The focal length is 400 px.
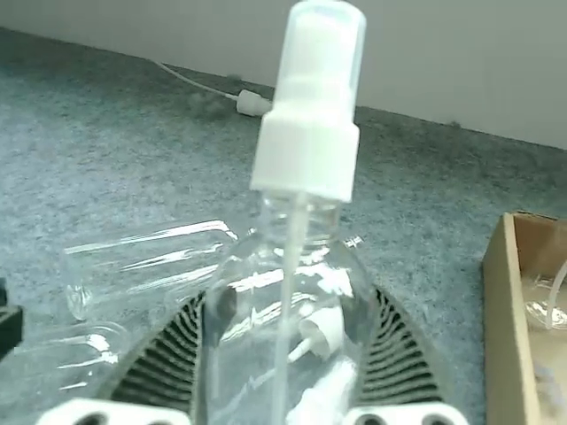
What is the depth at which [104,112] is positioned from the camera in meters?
0.382

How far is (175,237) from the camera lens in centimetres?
26.2

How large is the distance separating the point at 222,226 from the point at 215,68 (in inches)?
10.41

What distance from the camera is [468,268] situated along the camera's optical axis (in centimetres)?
25.7

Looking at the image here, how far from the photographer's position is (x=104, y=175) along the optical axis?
30.8cm

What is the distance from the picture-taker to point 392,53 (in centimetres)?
38.8

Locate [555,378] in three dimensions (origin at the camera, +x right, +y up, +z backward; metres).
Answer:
(0.131, -0.083, -0.200)

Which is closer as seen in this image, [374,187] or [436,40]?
[374,187]

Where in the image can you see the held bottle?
[283, 301]

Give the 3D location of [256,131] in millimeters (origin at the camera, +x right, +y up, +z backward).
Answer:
(-35, 77, -374)

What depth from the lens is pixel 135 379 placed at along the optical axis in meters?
0.079

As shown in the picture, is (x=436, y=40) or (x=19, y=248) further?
(x=436, y=40)

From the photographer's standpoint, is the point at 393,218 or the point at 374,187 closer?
the point at 393,218

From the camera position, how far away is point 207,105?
405mm

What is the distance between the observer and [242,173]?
321 mm

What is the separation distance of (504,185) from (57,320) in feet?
1.081

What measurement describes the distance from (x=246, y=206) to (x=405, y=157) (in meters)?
0.154

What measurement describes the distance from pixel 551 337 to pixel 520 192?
0.141 meters
